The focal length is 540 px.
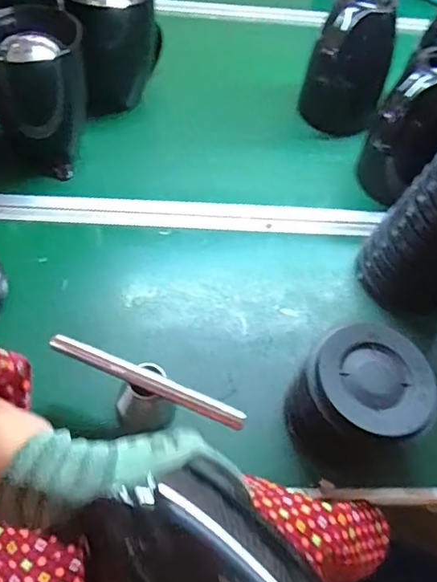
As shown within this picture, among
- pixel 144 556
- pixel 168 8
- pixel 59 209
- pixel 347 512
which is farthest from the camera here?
pixel 168 8

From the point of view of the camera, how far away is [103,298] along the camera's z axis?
65.5cm

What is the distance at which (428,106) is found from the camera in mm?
688

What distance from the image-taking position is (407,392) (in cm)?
50.8

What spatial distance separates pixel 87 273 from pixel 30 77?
250mm

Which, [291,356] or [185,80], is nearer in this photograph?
[291,356]

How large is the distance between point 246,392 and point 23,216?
0.369 meters

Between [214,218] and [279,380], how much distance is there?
241mm

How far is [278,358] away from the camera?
2.061ft

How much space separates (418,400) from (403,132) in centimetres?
38.7

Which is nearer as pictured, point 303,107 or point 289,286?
point 289,286

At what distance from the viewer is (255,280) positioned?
0.677 meters

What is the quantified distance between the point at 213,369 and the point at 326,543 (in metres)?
0.225

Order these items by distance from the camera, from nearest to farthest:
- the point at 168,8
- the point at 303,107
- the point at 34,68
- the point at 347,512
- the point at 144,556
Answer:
the point at 144,556 < the point at 347,512 < the point at 34,68 < the point at 303,107 < the point at 168,8

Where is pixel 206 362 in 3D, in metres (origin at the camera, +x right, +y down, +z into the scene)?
(-0.013, 0.080, 0.623)

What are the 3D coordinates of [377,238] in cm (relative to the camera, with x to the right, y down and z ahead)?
(20.7, -6.9, 69.6)

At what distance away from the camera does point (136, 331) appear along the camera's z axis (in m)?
0.632

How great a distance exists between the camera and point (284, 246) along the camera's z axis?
71.6 centimetres

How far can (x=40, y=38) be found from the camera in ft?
2.128

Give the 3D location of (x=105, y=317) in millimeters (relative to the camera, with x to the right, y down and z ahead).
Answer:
(-132, 30, 640)

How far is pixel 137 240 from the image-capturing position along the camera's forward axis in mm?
703

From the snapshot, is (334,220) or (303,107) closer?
(334,220)

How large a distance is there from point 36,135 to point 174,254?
265 mm
